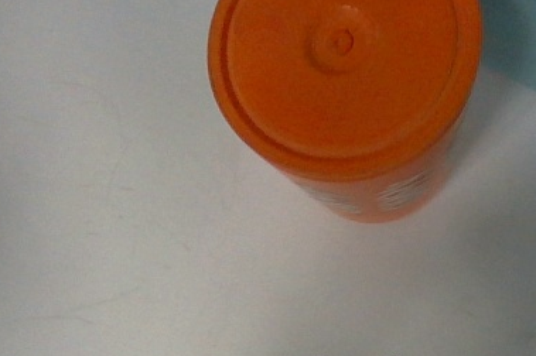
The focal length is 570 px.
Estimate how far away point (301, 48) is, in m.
0.10
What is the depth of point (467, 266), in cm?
16.6
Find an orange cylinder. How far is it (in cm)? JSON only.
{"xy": [345, 38], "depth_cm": 10.0}
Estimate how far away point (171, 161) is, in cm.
18.6
